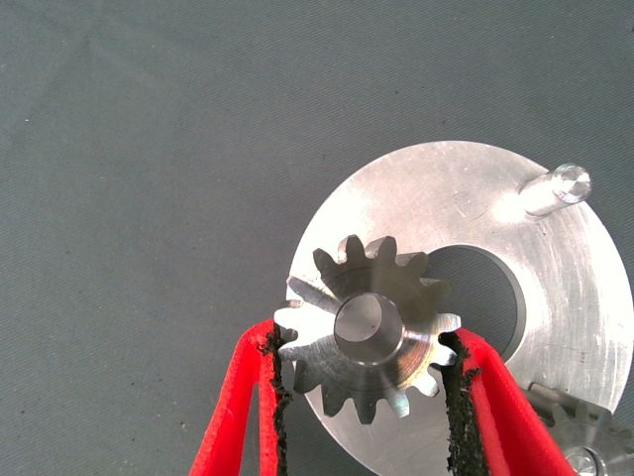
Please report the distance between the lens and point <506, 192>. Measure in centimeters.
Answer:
14.6
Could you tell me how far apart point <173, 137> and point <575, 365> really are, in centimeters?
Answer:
17.4
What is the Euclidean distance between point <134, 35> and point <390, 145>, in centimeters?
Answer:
11.3
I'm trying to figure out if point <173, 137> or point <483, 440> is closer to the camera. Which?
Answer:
point <483, 440>
